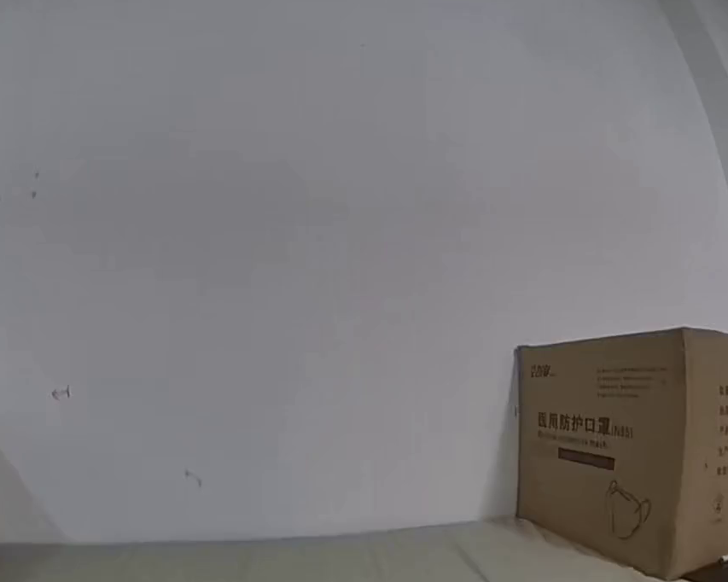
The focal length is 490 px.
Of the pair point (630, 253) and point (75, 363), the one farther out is point (630, 253).
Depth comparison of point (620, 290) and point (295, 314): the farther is point (620, 290).
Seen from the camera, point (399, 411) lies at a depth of 1.27 m.
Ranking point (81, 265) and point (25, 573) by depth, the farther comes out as point (81, 265).
